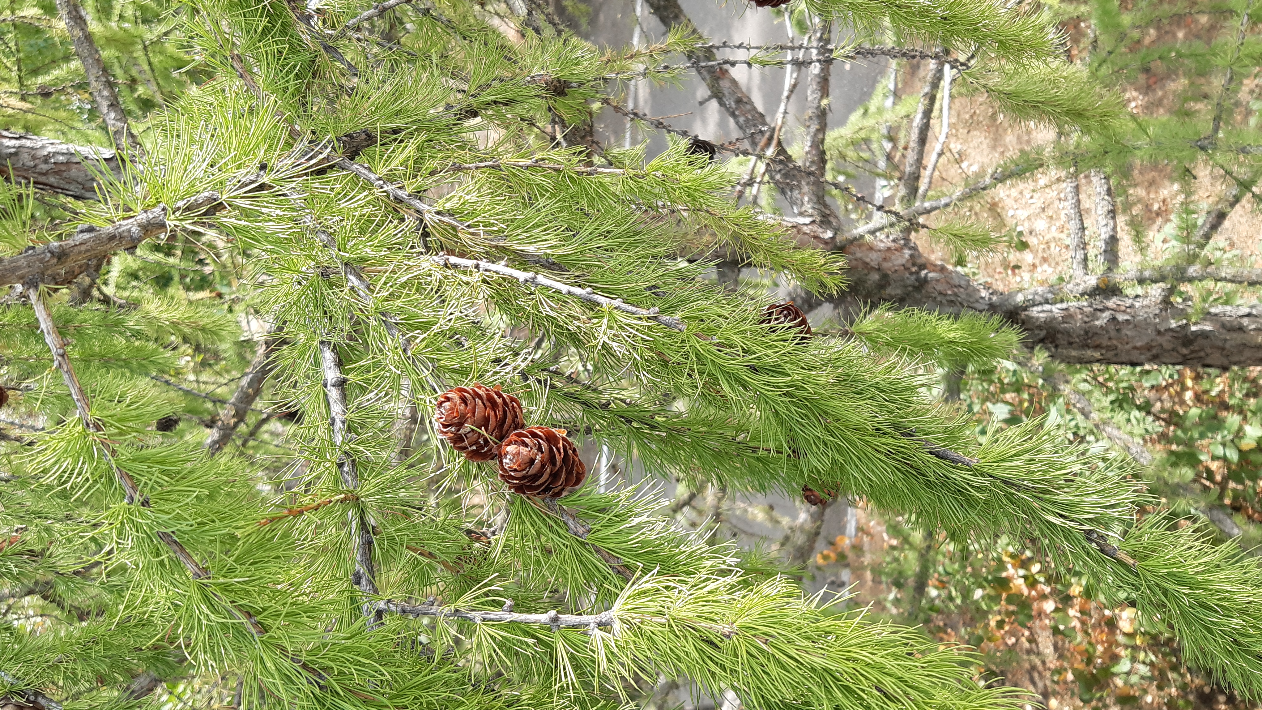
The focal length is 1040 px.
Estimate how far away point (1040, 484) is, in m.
0.37
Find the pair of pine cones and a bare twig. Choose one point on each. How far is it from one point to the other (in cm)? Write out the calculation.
Pair of pine cones: at (508, 442), depth ≈ 31.5 cm
Bare twig: at (347, 473), depth ≈ 36.2 cm
Offset in the image plane ≈ 6.1 cm
Depth offset = 36.2 - 31.5 = 4.7 cm
Total distance = √(offset in the image plane² + depth offset²) = √(6.1² + 4.7²) = 7.7 cm
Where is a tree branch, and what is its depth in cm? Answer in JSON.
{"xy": [47, 257], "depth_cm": 33.9}
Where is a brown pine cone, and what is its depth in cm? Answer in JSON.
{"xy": [541, 463], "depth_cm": 31.5}
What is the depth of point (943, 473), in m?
0.38
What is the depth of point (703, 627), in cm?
26.9
